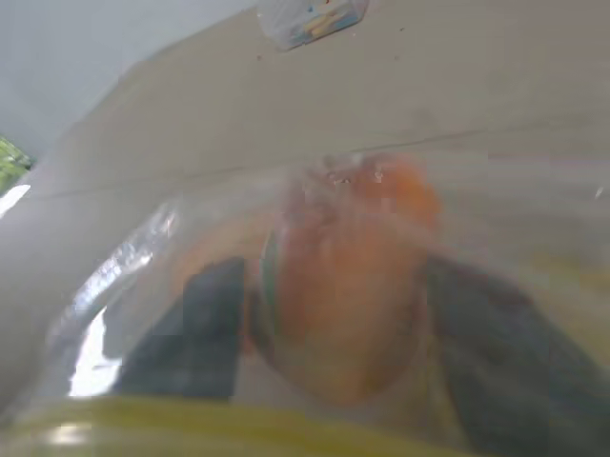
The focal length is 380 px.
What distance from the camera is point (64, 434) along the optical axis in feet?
0.498

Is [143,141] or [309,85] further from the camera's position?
[143,141]

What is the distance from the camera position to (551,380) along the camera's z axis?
0.097 m

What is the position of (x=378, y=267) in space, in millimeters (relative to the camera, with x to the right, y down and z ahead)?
(29, 14, 136)

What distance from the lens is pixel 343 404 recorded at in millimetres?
121

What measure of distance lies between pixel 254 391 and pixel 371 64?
0.230 metres

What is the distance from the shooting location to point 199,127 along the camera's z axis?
14.21 inches

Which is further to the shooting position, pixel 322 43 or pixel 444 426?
pixel 322 43

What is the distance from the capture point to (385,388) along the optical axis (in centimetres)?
11.8

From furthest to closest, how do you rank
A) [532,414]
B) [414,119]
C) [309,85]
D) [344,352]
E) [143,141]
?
[143,141] > [309,85] > [414,119] > [344,352] > [532,414]

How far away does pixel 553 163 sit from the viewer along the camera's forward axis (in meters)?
0.144

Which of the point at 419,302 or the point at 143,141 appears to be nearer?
the point at 419,302

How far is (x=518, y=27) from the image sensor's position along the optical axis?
209 millimetres

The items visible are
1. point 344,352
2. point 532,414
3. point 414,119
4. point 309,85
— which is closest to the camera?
point 532,414

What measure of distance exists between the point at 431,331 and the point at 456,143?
0.098 m

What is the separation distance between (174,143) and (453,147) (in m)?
0.278

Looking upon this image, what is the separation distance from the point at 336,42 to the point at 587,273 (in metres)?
0.274

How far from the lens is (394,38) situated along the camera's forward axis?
273mm

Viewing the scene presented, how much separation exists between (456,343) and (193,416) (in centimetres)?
9.2

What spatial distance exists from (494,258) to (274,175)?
0.129 meters

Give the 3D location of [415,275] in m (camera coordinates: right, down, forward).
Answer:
(0.040, 0.016, 0.130)

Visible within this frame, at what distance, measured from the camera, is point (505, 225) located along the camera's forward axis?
5.25 inches

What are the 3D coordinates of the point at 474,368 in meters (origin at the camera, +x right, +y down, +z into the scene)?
(0.049, 0.040, 0.105)
